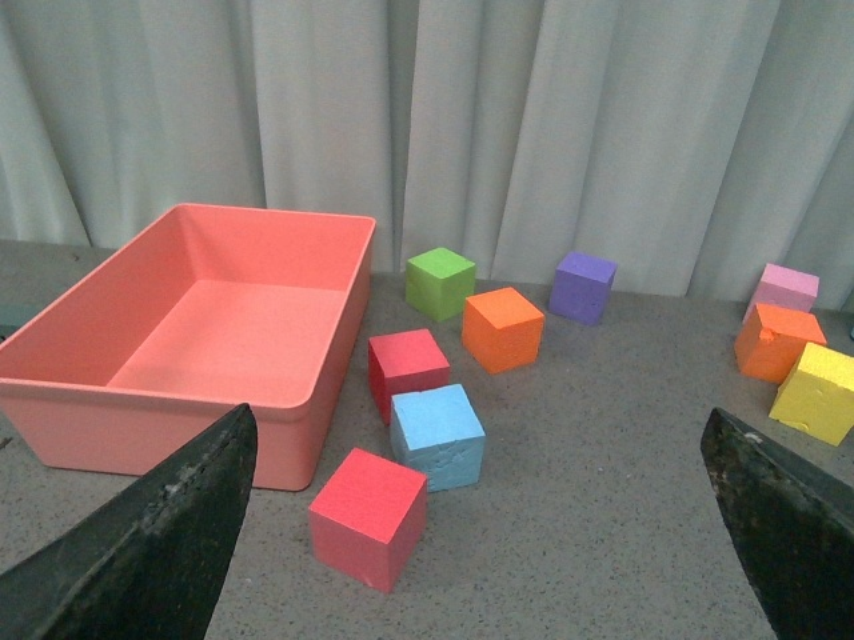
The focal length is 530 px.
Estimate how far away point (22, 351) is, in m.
0.40
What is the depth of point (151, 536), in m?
0.07
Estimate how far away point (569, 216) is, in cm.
65.6
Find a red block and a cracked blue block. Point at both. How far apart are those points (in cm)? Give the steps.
Red block: at (366, 518), depth ≈ 33.6 cm
Cracked blue block: at (437, 438), depth ≈ 40.0 cm
Gap in the image plane ≈ 5.9 cm
Depth gap = 40.0 - 33.6 = 6.4 cm
Total distance = √(gap in the image plane² + depth gap²) = √(5.9² + 6.4²) = 8.7 cm
